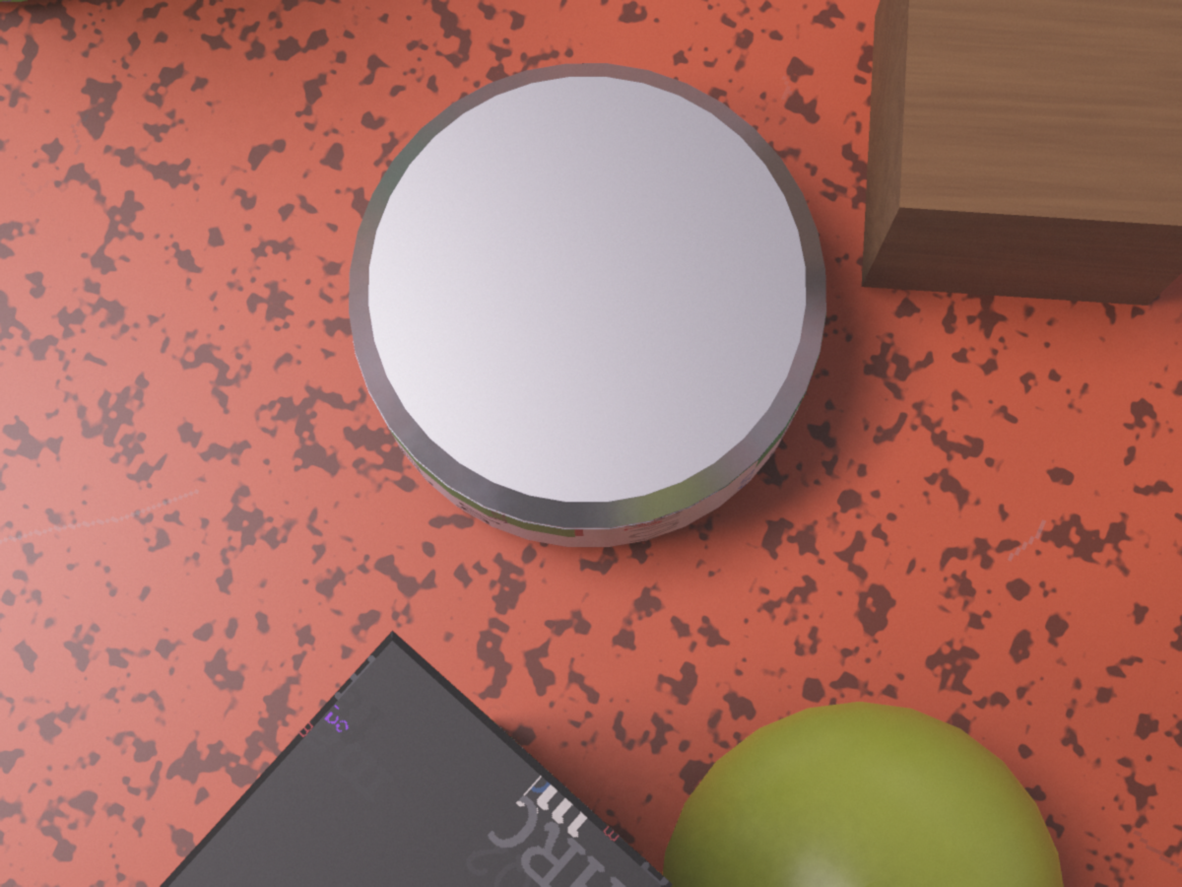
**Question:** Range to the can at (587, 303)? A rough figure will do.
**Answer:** 38 cm

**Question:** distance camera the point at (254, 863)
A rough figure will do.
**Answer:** 21 cm

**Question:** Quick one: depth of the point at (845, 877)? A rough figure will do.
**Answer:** 34 cm

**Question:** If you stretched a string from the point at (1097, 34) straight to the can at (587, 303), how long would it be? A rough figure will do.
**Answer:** 10 cm

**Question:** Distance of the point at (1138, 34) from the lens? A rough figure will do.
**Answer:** 37 cm

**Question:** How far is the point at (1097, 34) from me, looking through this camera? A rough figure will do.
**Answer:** 37 cm

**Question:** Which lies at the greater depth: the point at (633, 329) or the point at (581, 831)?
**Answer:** the point at (633, 329)

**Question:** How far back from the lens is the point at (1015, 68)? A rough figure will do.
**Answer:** 37 cm

